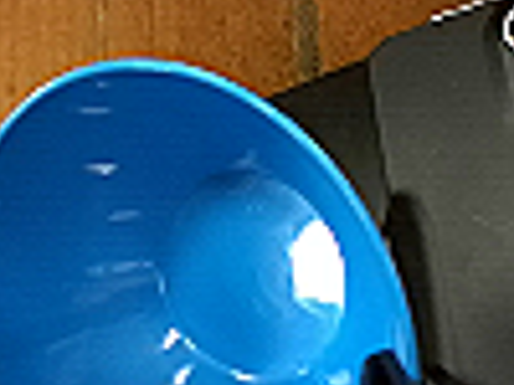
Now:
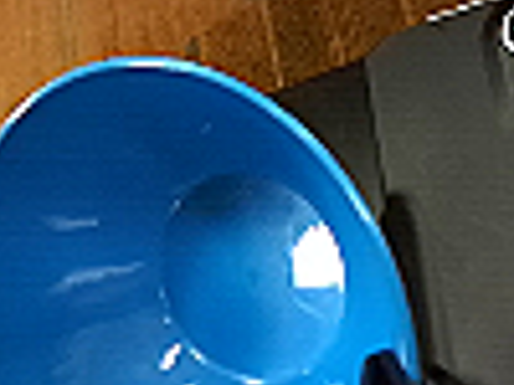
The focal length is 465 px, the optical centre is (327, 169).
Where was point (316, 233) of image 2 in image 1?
moved
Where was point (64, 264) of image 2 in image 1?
moved
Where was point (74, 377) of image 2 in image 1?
moved
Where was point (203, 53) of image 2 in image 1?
hidden
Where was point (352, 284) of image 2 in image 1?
moved
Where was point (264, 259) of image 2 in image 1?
moved
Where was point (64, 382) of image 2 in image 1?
moved
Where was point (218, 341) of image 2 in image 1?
moved
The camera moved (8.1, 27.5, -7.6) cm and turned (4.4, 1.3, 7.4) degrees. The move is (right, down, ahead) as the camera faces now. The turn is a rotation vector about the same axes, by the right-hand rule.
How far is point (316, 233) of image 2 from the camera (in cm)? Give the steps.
Same point in image 1: it moved, so can't triangulate
Estimated depth ≈ 17.9 cm
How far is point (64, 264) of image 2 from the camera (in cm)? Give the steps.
Same point in image 1: it moved, so can't triangulate
Estimated depth ≈ 18.2 cm
